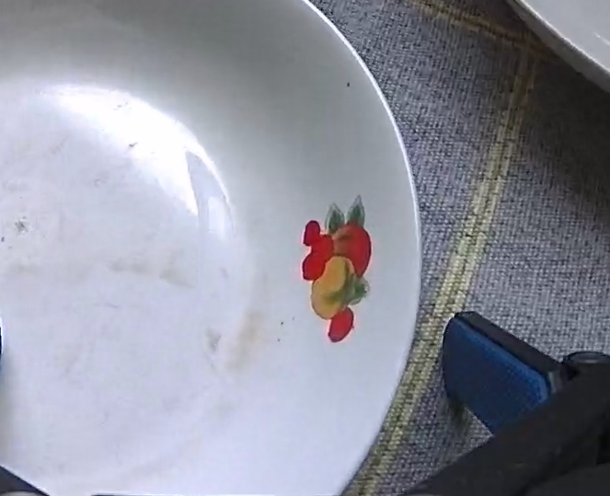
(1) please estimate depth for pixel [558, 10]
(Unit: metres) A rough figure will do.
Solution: 0.20
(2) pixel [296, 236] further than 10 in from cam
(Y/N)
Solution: N
